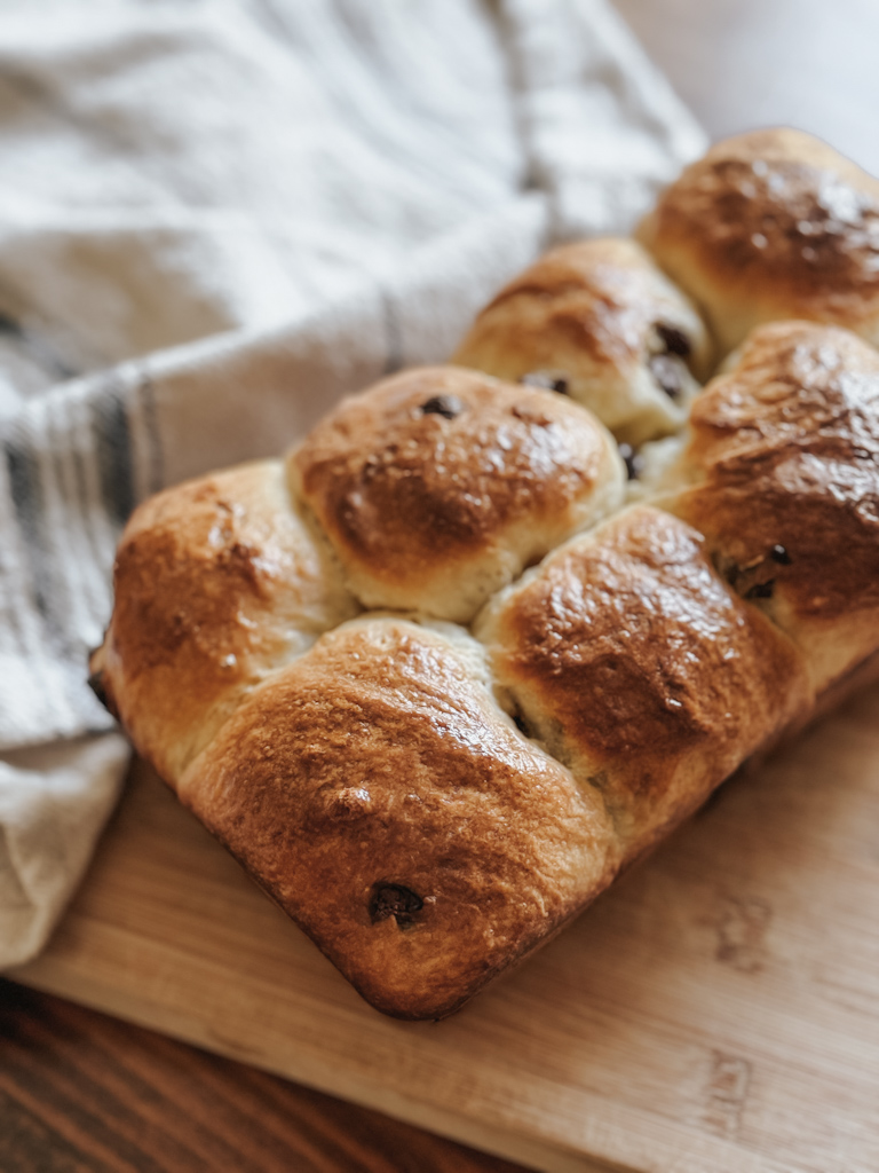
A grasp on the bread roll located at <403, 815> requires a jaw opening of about 0.062 metres.
